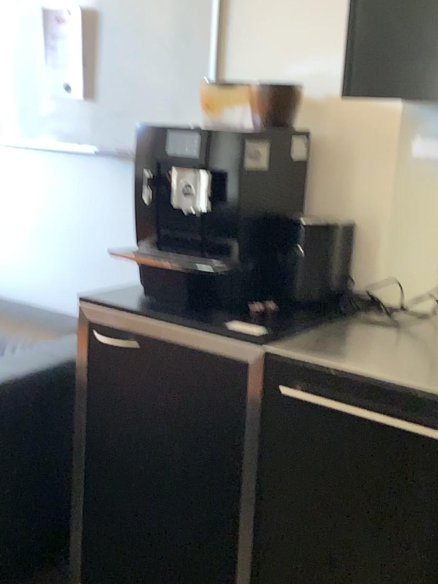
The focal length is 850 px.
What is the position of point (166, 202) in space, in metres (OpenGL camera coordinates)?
(-0.13, 0.22, -2.13)

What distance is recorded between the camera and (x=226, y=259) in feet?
6.96

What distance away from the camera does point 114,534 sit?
88.5 inches

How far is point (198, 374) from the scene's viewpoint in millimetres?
1994

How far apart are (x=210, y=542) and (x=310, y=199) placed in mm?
964

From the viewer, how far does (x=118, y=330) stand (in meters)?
2.11

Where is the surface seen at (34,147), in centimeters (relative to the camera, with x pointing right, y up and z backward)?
(-66, 52, -303)

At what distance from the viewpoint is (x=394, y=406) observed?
5.54 ft

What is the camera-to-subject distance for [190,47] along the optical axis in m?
2.55

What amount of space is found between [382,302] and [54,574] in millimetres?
1223

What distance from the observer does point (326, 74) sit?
232cm

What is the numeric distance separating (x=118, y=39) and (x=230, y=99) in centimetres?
51

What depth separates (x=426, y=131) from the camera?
2104 mm

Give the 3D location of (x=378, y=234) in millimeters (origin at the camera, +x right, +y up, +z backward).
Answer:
(429, 154, -2312)

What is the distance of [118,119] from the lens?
109 inches
